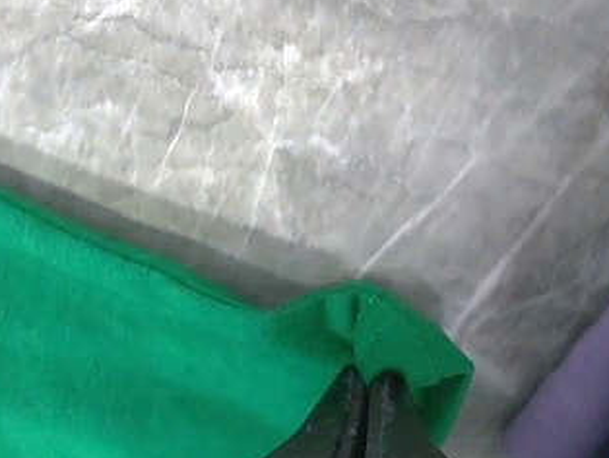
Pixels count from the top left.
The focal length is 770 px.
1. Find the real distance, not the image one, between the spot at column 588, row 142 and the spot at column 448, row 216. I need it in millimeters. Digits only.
29
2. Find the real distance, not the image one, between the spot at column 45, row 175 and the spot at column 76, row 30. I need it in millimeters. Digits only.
24
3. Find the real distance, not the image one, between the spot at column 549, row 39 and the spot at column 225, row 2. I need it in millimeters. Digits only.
54
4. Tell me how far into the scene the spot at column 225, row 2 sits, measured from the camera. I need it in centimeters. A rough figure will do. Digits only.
12
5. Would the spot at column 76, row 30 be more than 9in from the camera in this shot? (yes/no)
no
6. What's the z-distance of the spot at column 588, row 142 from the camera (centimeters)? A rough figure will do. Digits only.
14
